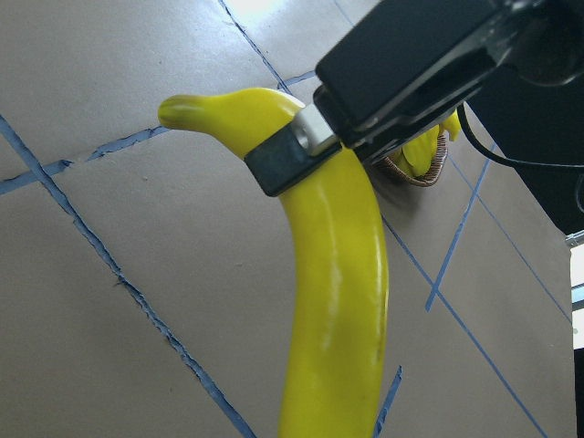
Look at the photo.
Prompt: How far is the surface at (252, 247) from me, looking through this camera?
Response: 456 mm

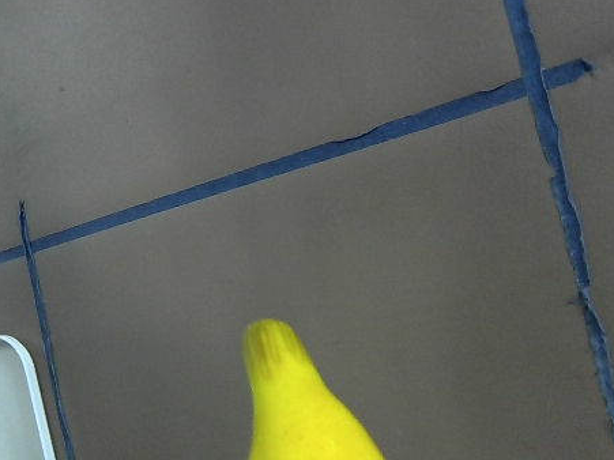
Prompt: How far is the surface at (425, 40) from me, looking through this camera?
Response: 349 mm

